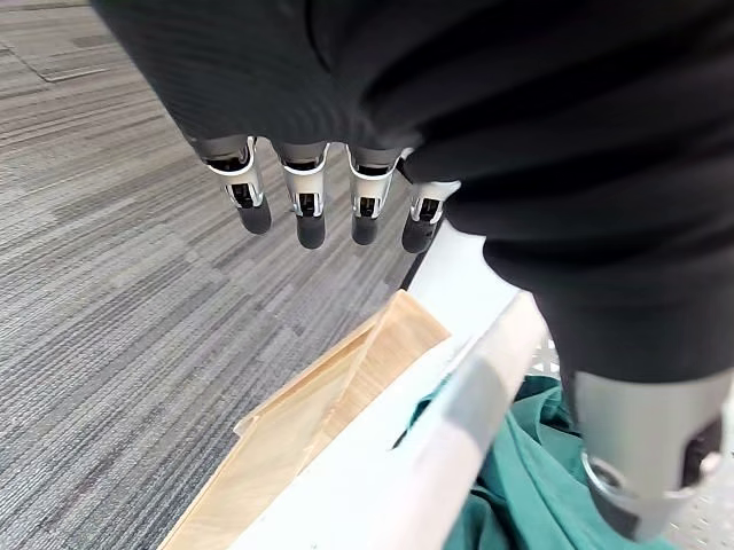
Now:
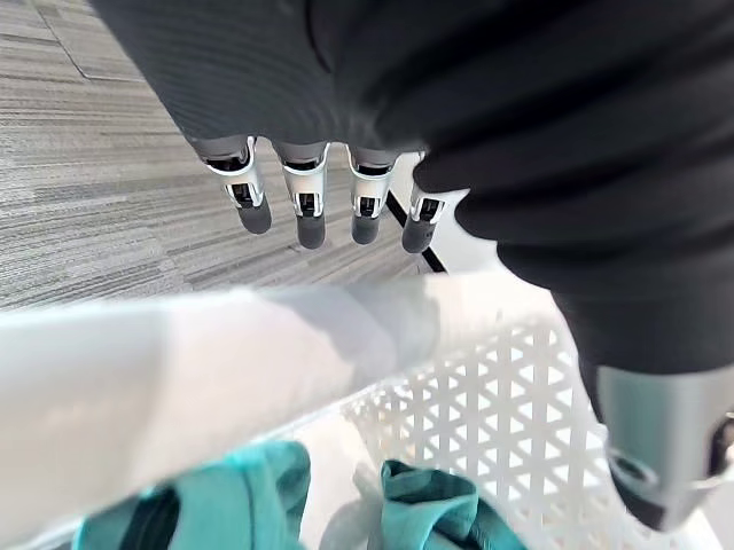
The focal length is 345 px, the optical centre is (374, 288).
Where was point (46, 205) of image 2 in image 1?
[69, 225]
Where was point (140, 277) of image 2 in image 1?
[174, 273]
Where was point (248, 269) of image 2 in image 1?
[263, 243]
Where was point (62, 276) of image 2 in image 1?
[109, 288]
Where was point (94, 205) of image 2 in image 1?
[109, 213]
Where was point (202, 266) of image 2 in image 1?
[222, 249]
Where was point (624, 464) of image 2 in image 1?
on the gripper
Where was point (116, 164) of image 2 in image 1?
[112, 167]
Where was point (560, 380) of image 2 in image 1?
hidden
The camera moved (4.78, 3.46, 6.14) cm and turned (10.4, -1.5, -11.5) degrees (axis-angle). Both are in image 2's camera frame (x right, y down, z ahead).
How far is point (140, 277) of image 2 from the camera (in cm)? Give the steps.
In image 1: (174, 273)
Lens distortion: small
Without the rotation = (174, 273) rotated by (-10.4, 1.5, 11.5) degrees = (187, 297)
Shift in x = 187 - 140 = 47 px
Pixels from centre = 187 - 374 = -187 px
Depth = (focal length * move right - pixels from centre * move ahead) / shift = (345 * 4.78 - (-187) * 6.14) / 47 = (1649.1 - (-1148.18)) / 47 = 2797.28 / 47 = 59.5 cm
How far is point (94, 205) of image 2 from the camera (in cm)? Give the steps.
In image 1: (109, 213)
Lens distortion: small
Without the rotation = (109, 213) rotated by (-10.4, 1.5, 11.5) degrees = (145, 230)
Shift in x = 145 - 94 = 51 px
Pixels from centre = 145 - 374 = -229 px
Depth = (focal length * move right - pixels from centre * move ahead) / shift = (345 * 4.78 - (-229) * 6.14) / 51 = (1649.1 - (-1406.06)) / 51 = 3055.16 / 51 = 59.9 cm
